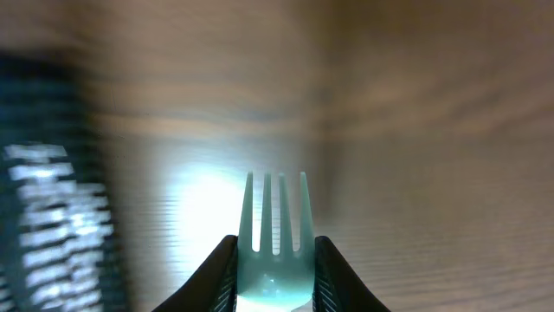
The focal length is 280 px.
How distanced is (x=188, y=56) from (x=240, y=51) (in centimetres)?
3.8

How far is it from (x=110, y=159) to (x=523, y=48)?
1.028 ft

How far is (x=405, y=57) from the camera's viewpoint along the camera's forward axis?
0.638 feet

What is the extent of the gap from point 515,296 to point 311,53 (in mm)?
277

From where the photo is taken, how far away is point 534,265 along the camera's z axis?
0.237 meters

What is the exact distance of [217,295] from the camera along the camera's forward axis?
7.0 centimetres

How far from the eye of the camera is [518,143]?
0.683ft

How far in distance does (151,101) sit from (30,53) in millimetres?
92

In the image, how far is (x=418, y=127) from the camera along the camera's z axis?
20.8 centimetres

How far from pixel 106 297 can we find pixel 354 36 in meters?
0.309

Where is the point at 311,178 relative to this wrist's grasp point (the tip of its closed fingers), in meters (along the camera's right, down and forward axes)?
(0.029, -0.016, 0.128)

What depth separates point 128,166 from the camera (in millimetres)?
226

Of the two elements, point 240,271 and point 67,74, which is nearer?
point 240,271

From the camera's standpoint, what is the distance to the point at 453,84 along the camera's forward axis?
19.8 cm

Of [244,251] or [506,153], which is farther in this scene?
[506,153]

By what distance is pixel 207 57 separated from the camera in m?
0.200

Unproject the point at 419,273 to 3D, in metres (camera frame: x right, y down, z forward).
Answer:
(0.127, 0.104, 0.244)

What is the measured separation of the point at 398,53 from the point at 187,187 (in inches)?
7.41

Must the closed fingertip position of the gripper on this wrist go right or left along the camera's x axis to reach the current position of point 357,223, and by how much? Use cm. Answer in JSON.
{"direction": "right", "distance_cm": 6.9}

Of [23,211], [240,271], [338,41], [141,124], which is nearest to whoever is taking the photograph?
[240,271]

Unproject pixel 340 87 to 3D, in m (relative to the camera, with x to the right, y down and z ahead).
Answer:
(0.048, -0.049, 0.202)

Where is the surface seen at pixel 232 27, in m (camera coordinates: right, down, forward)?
(-0.029, -0.088, 0.193)

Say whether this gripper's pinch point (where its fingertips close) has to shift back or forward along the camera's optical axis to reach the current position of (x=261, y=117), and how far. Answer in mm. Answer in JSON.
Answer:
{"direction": "forward", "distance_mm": 116}

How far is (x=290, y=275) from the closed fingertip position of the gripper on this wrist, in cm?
1.0

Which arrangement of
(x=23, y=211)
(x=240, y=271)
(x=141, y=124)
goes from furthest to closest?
(x=23, y=211) → (x=141, y=124) → (x=240, y=271)

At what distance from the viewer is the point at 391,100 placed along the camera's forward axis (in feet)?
0.667
